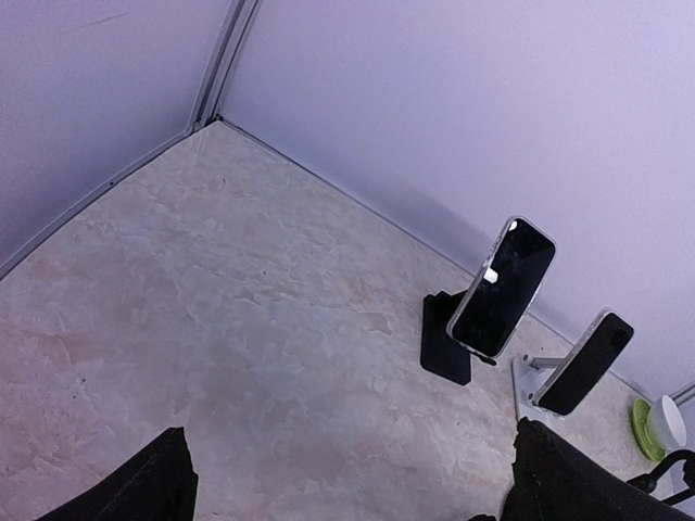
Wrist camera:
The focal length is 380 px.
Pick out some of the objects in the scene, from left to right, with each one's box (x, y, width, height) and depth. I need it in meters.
1. black phone stand: [420, 291, 51, 94], 0.431 m
2. smartphone: [446, 217, 110, 143], 0.384 m
3. white phone stand: [511, 355, 54, 68], 0.484 m
4. smartphone: [532, 309, 102, 107], 0.377 m
5. green saucer: [630, 398, 36, 64], 0.572 m

